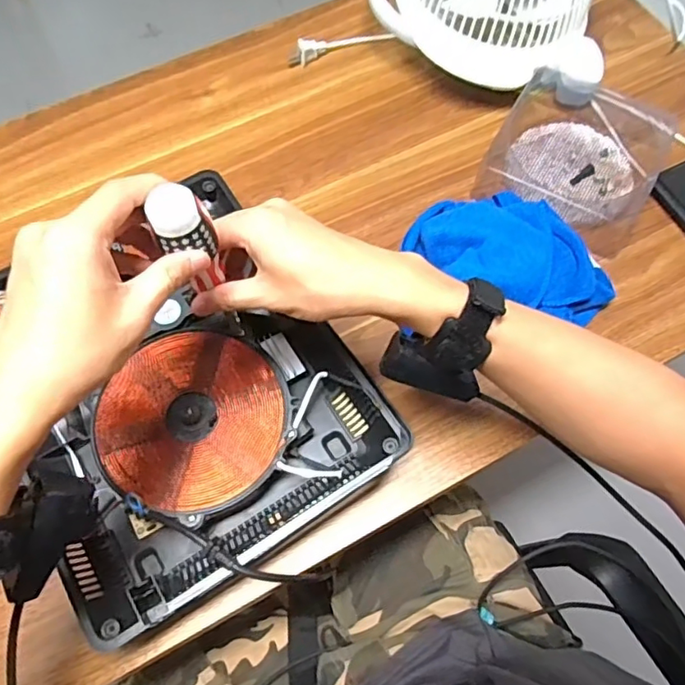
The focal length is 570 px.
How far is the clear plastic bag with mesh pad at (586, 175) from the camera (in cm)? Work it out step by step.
Edge pixels: (502, 123), (649, 196)
True span ≈ 17.6 cm
Apparent span = √((649 − 502)² + (196 − 123)²) = 164 px
Depth = focal length × true span ÷ apparent span = 570 × 17.6 ÷ 164 = 61.2 cm
